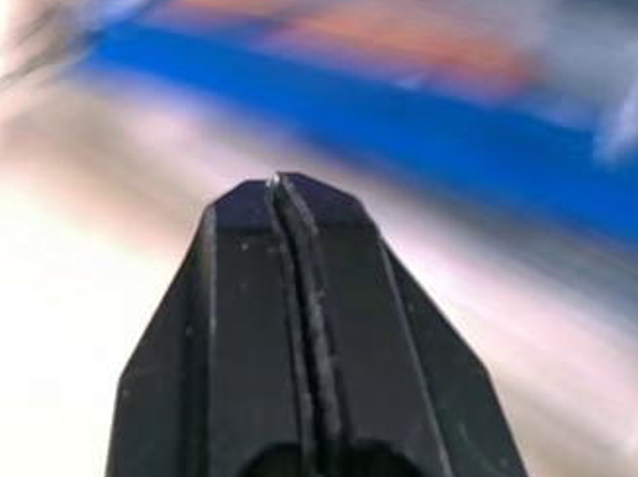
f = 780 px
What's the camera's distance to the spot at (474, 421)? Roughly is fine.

The z-distance from the camera to the spot at (474, 421) is 6 centimeters.

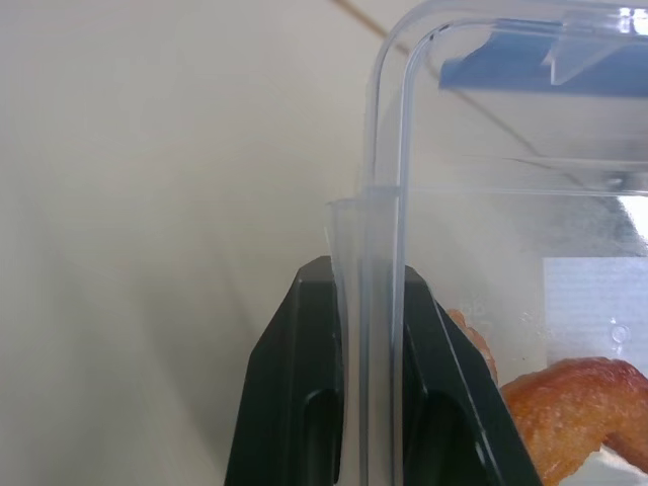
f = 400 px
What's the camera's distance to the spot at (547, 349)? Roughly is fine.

The z-distance from the camera to the spot at (547, 349) is 12 centimeters.

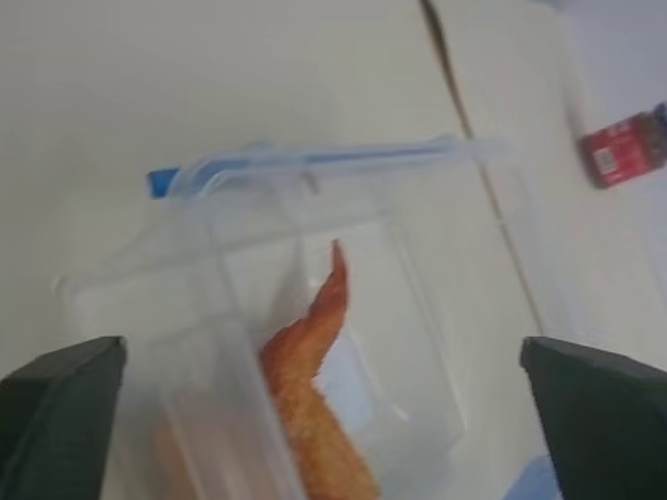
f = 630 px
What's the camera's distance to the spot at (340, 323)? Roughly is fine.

The z-distance from the camera to the spot at (340, 323) is 19 centimeters.

